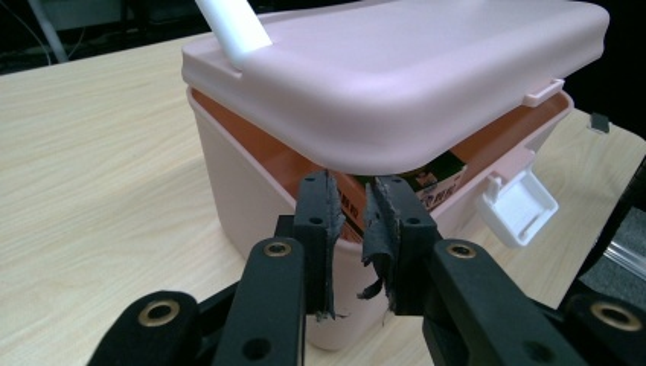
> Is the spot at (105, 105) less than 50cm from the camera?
yes
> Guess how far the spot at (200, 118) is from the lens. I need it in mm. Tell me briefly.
The estimated depth of the spot at (200, 118) from the camera is 188mm.
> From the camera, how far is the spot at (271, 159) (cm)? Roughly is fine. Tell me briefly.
Measured from the camera, the spot at (271, 159) is 29cm away.
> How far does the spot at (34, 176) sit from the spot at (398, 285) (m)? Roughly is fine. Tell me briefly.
Measured in 3D, the distance from the spot at (398, 285) to the spot at (34, 176) is 0.36m.
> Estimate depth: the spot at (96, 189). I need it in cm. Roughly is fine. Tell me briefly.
The depth of the spot at (96, 189) is 29cm.
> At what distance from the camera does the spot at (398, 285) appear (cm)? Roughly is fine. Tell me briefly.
The range from the camera to the spot at (398, 285) is 8cm.
